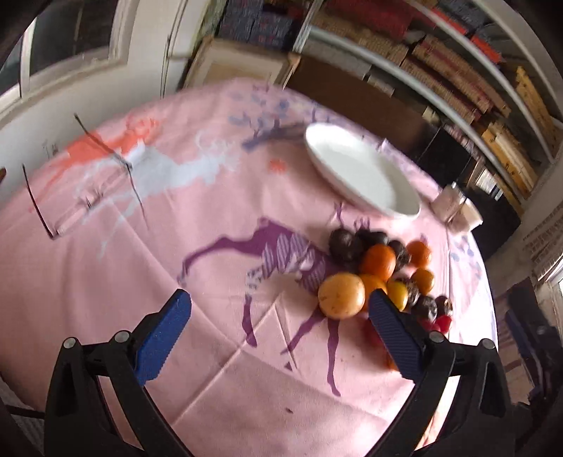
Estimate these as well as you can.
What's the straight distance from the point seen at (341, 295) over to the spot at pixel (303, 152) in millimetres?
approx. 269 millimeters
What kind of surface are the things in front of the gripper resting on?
A pink patterned tabletop
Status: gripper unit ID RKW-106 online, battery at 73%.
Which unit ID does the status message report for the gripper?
RKW-106
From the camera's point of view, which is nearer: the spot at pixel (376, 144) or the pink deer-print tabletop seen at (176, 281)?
the pink deer-print tabletop seen at (176, 281)
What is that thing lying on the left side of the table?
It looks like a pair of glasses with thin dark arms.
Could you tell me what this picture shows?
A black gripper with blue pads reaches over a pink patterned table holding a pile of colorful round fruit-like items, a white dish and a pair of glasses, with shelves in the background.
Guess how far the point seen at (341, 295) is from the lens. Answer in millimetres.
approx. 170 millimeters
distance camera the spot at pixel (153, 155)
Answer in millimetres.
approx. 235 millimeters
